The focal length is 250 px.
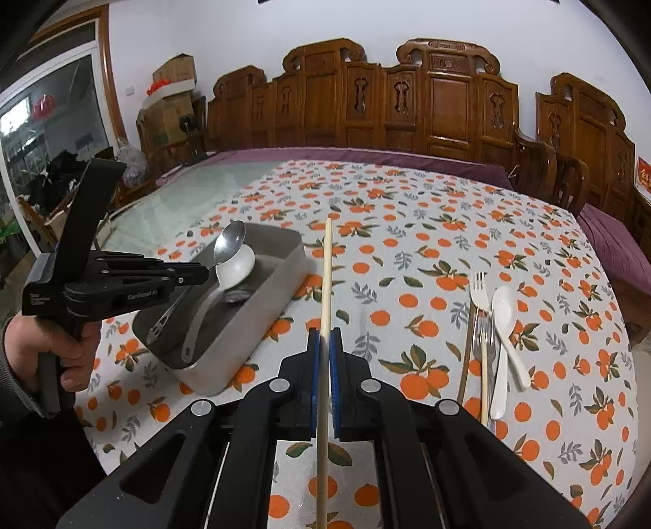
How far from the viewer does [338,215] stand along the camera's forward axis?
1.380ft

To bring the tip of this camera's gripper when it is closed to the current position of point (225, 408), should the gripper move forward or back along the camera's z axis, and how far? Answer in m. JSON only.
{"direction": "back", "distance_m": 0.059}

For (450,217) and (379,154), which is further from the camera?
(379,154)

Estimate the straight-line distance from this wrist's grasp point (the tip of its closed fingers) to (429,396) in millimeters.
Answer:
123

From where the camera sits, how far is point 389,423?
6.0 centimetres

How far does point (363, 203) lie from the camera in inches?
17.56

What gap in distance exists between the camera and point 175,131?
1455 millimetres

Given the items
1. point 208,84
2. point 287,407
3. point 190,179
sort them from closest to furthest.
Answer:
point 287,407 < point 190,179 < point 208,84

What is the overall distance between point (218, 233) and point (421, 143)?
1.053m

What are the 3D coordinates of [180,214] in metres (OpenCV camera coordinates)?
(-0.364, -0.153, 0.550)

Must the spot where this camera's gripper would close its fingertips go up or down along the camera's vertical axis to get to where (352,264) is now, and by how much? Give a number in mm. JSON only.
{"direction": "up", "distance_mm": 50}

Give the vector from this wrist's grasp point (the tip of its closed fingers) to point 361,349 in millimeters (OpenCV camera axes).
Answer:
(35, 34, 99)

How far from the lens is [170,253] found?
15.89 inches

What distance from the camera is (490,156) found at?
875 millimetres

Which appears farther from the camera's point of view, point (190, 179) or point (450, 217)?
point (190, 179)

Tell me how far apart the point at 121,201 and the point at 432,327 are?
1.767 meters

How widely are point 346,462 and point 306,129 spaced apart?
150.1 centimetres

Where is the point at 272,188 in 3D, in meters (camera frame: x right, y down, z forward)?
(-0.120, -0.204, 0.558)

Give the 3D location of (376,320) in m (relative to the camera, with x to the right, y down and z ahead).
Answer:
(0.054, 0.047, 0.252)

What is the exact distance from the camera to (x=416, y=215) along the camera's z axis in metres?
0.400

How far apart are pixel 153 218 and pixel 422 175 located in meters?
0.721

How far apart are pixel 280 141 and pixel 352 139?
1.583 ft

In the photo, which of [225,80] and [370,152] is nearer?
[370,152]

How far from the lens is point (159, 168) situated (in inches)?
56.85

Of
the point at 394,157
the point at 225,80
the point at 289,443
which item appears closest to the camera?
the point at 289,443

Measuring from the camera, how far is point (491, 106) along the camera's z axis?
0.764 meters

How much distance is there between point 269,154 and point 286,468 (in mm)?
1441
